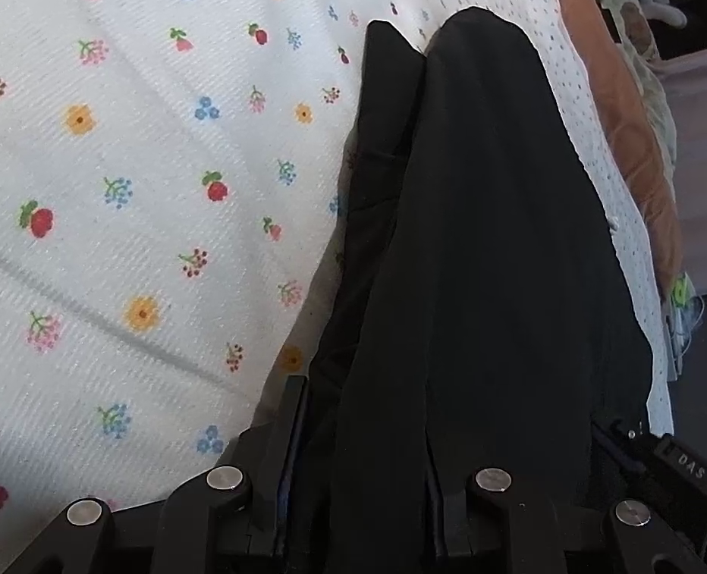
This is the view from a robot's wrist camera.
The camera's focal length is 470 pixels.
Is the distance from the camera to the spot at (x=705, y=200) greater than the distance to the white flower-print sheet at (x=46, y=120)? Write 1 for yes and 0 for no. 1
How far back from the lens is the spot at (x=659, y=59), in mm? Approximately 1111 mm.
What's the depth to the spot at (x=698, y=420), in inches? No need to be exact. I'd estimate 55 in.
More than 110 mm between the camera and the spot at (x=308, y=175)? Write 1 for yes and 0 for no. 1
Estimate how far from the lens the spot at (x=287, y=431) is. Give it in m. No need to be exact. It's about 0.09 m away.
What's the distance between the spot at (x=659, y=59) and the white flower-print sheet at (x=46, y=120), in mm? Estimated: 1613 mm.
